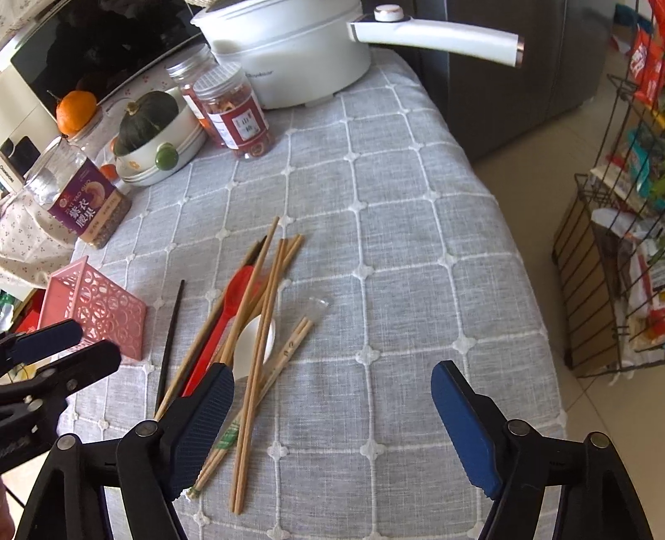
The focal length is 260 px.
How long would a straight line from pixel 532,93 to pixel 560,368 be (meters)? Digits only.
0.629
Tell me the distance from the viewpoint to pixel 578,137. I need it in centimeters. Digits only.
65.4
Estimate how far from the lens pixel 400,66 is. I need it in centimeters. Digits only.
39.0
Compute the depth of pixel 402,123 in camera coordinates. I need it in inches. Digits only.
12.8
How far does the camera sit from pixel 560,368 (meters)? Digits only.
0.431
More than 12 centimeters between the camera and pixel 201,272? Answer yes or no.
yes
